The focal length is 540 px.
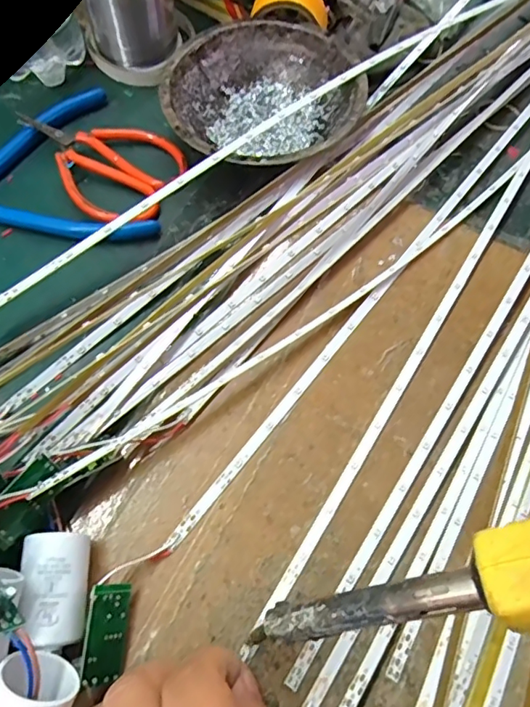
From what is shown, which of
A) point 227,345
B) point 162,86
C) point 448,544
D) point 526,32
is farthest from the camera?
point 526,32

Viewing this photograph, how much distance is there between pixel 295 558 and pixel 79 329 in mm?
167

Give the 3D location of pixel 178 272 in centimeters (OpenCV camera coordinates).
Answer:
(-5.0, -4.7, 30.9)

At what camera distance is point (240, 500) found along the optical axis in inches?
10.35

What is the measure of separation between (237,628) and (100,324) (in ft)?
0.56

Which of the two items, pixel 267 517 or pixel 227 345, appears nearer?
pixel 267 517

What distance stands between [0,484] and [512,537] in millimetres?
201

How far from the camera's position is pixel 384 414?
0.28 meters

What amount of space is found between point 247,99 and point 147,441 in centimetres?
25.7

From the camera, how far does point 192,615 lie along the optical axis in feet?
0.79

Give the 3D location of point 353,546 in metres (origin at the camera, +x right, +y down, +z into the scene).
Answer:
(0.043, 0.093, 0.257)

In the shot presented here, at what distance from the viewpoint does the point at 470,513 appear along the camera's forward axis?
0.860 feet

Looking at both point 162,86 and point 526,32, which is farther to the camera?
point 526,32

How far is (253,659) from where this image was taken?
9.16 inches

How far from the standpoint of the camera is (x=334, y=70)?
36.1 cm

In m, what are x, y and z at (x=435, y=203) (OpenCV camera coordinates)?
(0.112, -0.099, 0.352)

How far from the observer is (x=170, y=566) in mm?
250

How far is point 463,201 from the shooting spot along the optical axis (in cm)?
35.4

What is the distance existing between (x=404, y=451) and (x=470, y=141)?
0.780 ft

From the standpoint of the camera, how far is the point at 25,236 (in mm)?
328

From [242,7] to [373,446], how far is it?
1.115 feet

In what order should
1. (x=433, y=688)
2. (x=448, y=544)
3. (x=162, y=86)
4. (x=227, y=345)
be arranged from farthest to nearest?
1. (x=162, y=86)
2. (x=227, y=345)
3. (x=448, y=544)
4. (x=433, y=688)
